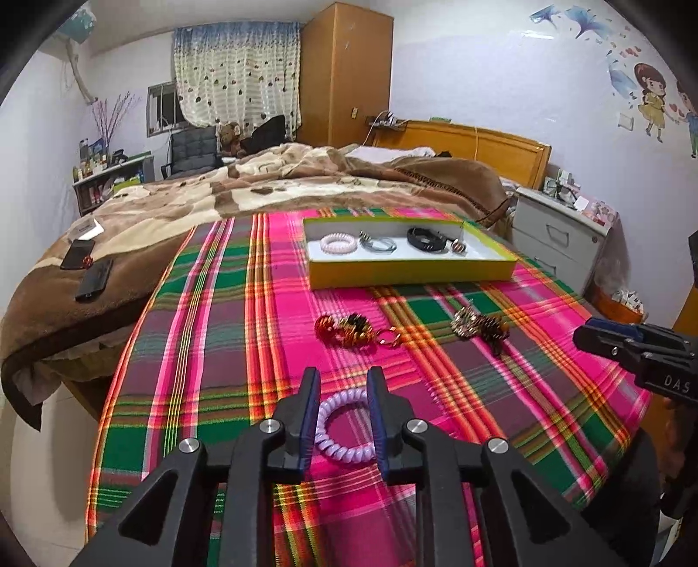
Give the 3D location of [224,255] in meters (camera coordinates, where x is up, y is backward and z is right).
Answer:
(0.068, -0.341, -0.169)

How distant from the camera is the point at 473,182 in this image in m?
0.895

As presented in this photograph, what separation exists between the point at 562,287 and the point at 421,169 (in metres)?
0.910

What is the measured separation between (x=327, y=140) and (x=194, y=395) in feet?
7.171

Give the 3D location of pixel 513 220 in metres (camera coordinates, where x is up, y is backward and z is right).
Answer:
(0.338, -0.876, 0.664)

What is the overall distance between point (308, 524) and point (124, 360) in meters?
0.202

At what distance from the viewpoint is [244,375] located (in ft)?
0.603

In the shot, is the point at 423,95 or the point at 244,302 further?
the point at 423,95

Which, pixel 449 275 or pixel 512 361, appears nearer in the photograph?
pixel 512 361

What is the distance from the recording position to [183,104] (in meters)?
1.579

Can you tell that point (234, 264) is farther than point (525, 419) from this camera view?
Yes

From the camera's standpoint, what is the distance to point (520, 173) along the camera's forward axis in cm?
105.0

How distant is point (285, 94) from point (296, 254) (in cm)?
265.9

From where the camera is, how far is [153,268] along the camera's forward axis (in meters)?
0.421

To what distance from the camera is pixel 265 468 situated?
0.061 m

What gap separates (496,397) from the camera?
0.574ft

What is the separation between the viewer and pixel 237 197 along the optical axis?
0.784 metres
